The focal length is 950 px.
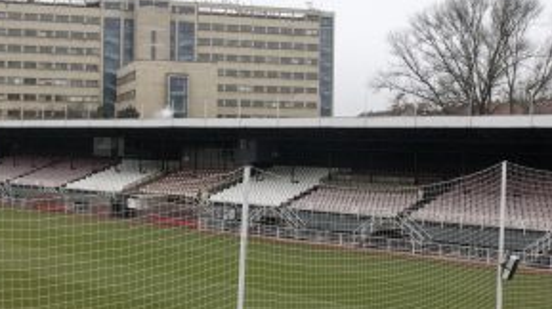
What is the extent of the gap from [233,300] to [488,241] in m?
13.3

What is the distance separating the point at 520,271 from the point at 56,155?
37635mm

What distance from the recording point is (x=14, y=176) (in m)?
59.0

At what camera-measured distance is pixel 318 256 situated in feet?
109

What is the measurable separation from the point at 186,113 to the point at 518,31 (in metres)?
35.5

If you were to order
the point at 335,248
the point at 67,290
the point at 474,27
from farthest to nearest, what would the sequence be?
the point at 474,27 > the point at 335,248 > the point at 67,290

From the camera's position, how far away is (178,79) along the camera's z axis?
80838 mm

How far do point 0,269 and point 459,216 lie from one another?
17704 mm

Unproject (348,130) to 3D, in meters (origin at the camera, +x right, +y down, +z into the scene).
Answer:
(3.19, -1.04, 41.50)

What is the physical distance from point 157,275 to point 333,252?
854 centimetres

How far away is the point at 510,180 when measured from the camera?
38821 mm

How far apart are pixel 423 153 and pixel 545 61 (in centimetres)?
1484

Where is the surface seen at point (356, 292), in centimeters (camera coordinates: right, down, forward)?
(226, 391, 2647)

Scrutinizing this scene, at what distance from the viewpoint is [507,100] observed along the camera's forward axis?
2142 inches

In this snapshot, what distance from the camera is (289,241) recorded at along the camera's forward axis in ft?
117

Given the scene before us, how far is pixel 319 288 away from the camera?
2701 cm

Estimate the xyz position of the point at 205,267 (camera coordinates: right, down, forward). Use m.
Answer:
(-2.11, 3.41, 28.33)

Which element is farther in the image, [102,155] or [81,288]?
[102,155]

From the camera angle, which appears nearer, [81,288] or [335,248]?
[81,288]

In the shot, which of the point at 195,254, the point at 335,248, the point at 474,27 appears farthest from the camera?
the point at 474,27

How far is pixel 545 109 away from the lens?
55.9 metres

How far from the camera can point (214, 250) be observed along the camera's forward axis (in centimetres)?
3089

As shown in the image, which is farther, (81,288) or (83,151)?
(83,151)
